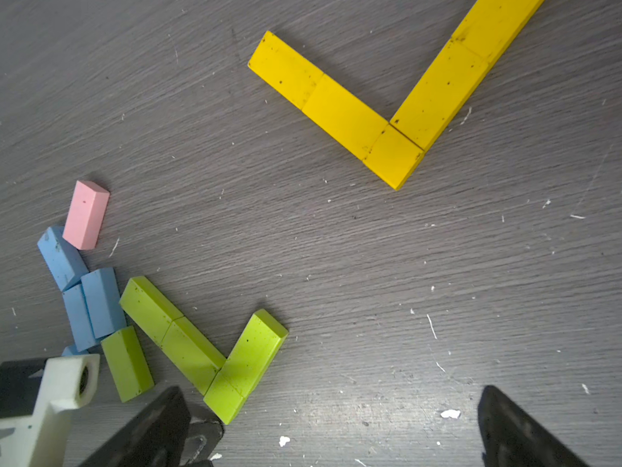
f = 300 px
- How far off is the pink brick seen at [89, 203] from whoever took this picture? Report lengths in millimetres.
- 300 mm
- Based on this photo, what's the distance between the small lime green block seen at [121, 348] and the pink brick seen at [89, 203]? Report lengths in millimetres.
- 138 mm
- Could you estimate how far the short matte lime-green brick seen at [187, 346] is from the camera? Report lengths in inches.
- 10.4 in
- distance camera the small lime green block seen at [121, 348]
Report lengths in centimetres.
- 29.3 cm
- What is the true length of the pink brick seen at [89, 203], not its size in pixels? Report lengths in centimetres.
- 6.5 cm
